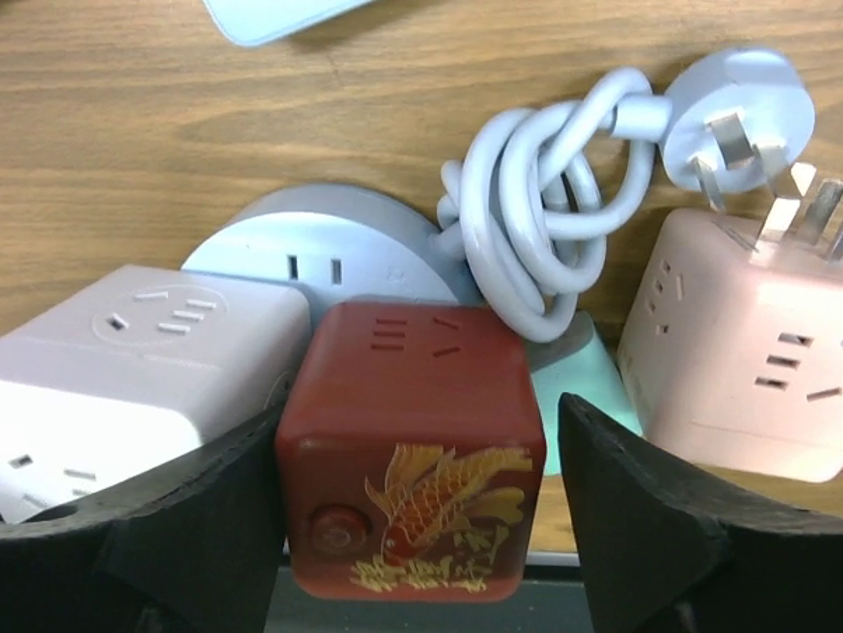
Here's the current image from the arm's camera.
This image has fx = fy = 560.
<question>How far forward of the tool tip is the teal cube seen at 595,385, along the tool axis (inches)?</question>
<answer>0.8 inches ahead.</answer>
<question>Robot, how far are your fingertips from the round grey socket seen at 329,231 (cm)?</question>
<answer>Around 5.5 centimetres to the round grey socket seen at 329,231.</answer>
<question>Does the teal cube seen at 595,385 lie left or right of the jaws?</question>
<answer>Right, judging by the image.</answer>
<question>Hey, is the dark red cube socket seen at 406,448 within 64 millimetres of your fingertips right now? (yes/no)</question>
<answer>Yes</answer>
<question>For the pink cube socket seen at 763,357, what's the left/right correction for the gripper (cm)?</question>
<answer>Roughly 8.1 centimetres right.</answer>
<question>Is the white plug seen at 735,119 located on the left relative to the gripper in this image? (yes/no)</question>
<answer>No</answer>
